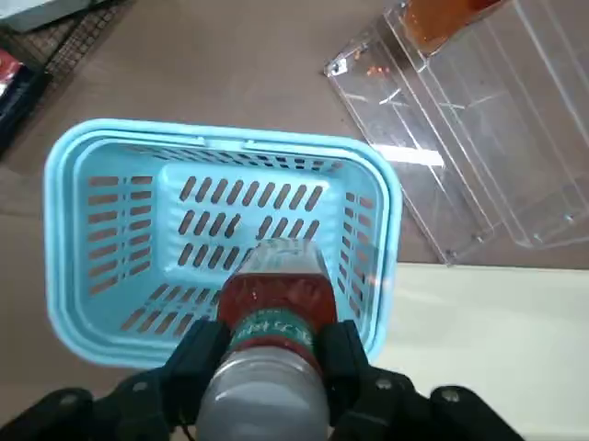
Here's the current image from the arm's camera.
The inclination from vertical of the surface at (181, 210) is 88°.
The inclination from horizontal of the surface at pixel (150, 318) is 83°.
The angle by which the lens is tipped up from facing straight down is 8°.
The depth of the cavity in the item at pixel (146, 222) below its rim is 18.0 cm.
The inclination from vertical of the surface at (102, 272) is 5°.
